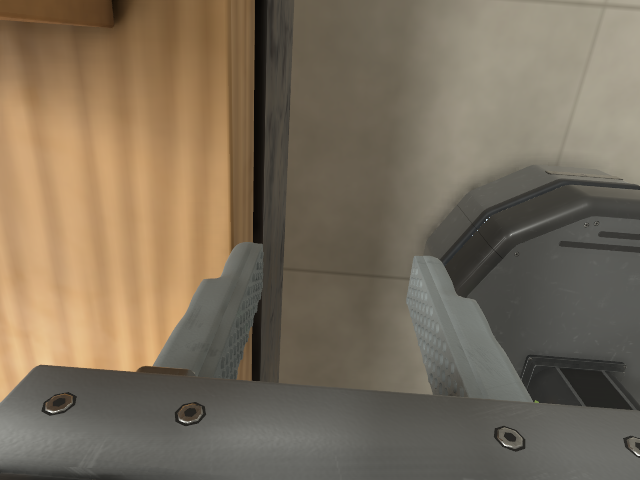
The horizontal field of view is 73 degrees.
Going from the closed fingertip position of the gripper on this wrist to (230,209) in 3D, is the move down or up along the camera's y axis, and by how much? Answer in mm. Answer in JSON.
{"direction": "up", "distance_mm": 25}

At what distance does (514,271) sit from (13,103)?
72.7cm

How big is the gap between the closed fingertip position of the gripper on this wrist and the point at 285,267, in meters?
0.875

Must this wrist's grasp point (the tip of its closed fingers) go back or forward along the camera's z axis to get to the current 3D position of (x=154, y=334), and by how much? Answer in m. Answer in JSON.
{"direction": "forward", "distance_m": 0.039}

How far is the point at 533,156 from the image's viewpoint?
0.904 metres

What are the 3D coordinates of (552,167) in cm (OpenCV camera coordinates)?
(46.7, -14.6, 86.0)

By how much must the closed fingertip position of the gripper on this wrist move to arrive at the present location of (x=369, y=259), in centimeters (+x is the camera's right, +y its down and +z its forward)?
(11.1, 3.4, 85.2)

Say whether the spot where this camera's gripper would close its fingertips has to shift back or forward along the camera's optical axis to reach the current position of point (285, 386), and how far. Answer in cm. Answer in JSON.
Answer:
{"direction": "back", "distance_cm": 8.9}

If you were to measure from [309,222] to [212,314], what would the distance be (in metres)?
0.871

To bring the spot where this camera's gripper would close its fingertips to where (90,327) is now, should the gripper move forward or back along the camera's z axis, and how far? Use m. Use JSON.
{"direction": "forward", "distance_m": 0.038}

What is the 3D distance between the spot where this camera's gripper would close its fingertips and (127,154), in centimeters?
9.3

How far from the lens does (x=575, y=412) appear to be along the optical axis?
0.074 m

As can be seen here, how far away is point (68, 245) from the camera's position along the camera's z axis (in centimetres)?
18.5

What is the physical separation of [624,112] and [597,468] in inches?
40.35

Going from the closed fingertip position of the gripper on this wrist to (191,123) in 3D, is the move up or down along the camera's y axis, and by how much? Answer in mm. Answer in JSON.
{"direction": "up", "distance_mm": 56}

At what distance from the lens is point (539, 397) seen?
2.490 ft

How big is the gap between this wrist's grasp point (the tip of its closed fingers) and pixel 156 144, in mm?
85

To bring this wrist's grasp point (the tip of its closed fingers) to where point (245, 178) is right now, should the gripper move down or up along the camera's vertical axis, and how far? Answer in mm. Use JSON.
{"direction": "up", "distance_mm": 41}

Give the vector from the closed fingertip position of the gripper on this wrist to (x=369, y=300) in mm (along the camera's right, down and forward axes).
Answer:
(116, 137, 897)

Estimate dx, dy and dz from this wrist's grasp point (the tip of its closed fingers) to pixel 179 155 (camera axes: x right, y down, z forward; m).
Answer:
(-0.061, -0.045, 0.004)
